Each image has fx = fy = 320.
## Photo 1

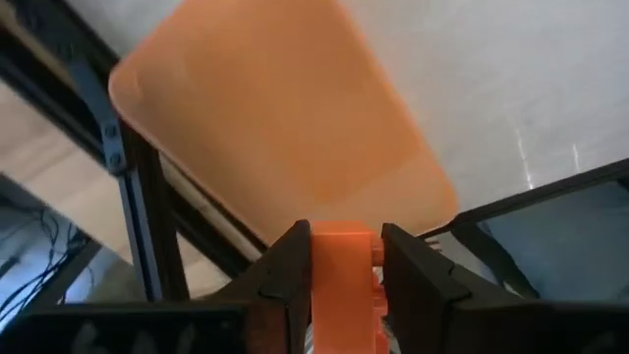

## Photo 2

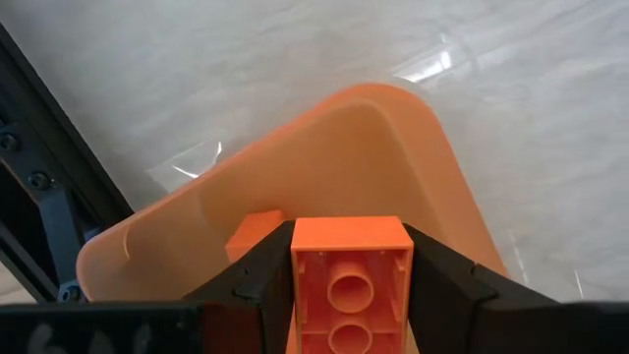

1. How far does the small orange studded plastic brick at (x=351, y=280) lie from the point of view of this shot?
~8.6 centimeters
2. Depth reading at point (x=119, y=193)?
~17.2 centimeters
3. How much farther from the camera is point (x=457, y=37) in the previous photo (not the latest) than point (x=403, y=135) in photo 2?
5.6 centimeters
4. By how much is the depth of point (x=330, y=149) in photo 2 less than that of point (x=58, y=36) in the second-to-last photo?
4.7 centimeters
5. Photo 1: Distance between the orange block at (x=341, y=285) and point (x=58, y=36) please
~23.1 centimeters
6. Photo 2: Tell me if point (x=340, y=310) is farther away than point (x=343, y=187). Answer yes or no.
no
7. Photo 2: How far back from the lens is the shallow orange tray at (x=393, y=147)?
~14.3 centimeters
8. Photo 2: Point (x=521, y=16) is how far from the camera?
~12.4 centimeters
